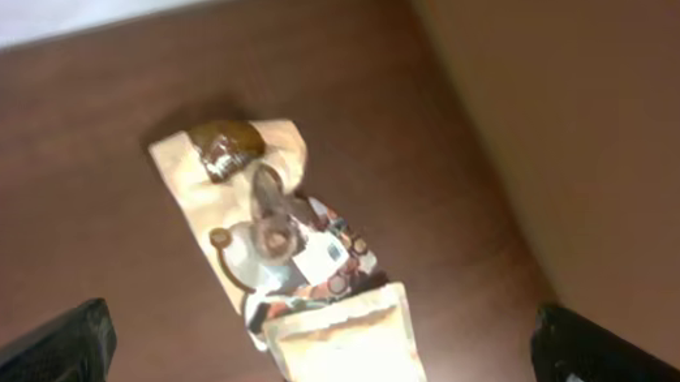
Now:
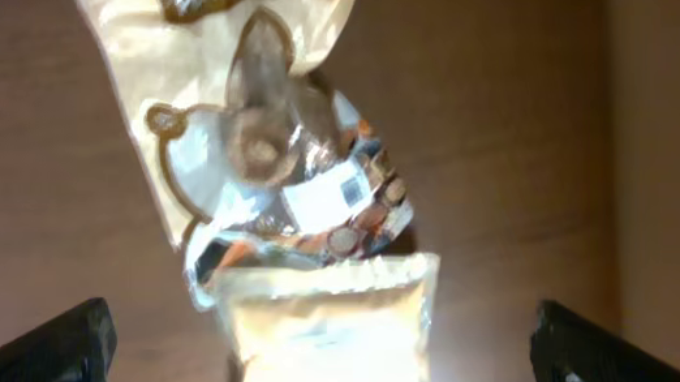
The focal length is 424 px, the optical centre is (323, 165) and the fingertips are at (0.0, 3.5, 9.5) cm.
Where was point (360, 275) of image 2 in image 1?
[355, 306]
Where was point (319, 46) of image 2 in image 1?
[295, 176]
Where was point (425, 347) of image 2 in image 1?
[416, 351]
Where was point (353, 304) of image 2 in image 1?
[355, 325]
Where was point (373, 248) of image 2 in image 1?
[356, 285]
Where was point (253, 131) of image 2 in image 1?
[269, 230]
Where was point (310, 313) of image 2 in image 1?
[329, 337]
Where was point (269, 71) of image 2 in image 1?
[271, 195]
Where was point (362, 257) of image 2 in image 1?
[352, 292]
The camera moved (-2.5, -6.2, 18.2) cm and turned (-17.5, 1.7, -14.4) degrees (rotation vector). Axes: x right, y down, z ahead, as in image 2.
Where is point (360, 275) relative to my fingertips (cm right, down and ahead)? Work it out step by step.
Same point in image 1: (355, 306)
Lens distortion: small
With the camera's turn undone = (355, 306) rotated by (17.5, -1.7, 14.4) degrees = (323, 175)
Shift in y = 175 - 275 = -100 px
Pixels from centre = 175 - 165 = 10 px
Depth = (focal length · move down - pixels from centre · move ahead) / shift = (424 · (-6.2) - 10 · 18.2) / (-100) = (-2628.8 - 182) / (-100) = -2810.8 / (-100) = 28.1 cm
Right of the camera = (x - centre x) · depth / focal length = (360 - 323) · 28.1 / 424 = 2.5 cm
Down from the camera = (y - centre y) · depth / focal length = (275 - 165) · 28.1 / 424 = 7.3 cm
Offset = (right, down, depth) - fingertips = (2.5, 7.3, 28.1) - (0.0, 3.5, 9.5) = (2.5, 3.8, 18.6) cm
Between the fingers? no
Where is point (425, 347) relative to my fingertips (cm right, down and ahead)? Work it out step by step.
Same point in image 1: (416, 351)
Lens distortion: small
With the camera's turn undone = (416, 351) rotated by (17.5, -1.7, 14.4) degrees = (366, 225)
Shift in y = 225 - 347 = -122 px
Pixels from centre = 225 - 165 = 60 px
Depth = (focal length · move down - pixels from centre · move ahead) / shift = (424 · (-6.2) - 60 · 18.2) / (-122) = (-2628.8 - 1092) / (-122) = -3720.8 / (-122) = 30.5 cm
Right of the camera = (x - centre x) · depth / focal length = (425 - 323) · 30.5 / 424 = 7.3 cm
Down from the camera = (y - centre y) · depth / focal length = (347 - 165) · 30.5 / 424 = 13.1 cm
Offset = (right, down, depth) - fingertips = (7.3, 13.1, 30.5) - (0.0, 3.5, 9.5) = (7.3, 9.6, 21.0) cm
Between the fingers? no
